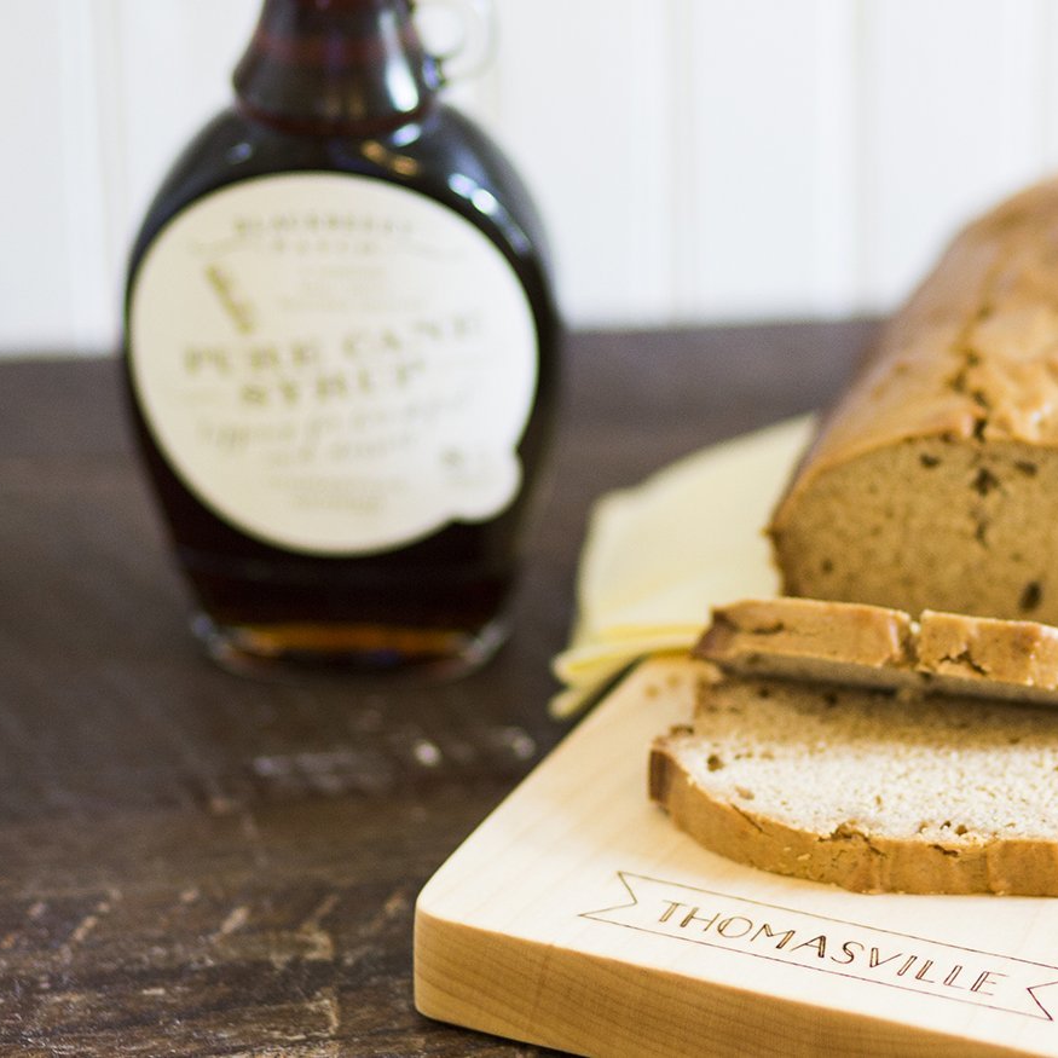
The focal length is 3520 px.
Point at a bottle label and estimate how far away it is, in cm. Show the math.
Location: (331, 360)
Endpoints: (143, 264), (520, 472)
Span in pixels = √((520 − 143)² + (472 − 264)²) = 431 px
True span ≈ 8.4 cm
Distance from the camera = focal length × true span ÷ span in pixels = 3520 × 8.4 ÷ 431 = 68.6 cm
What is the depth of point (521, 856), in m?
0.614
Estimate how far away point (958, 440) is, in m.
0.667
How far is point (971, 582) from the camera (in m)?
0.684
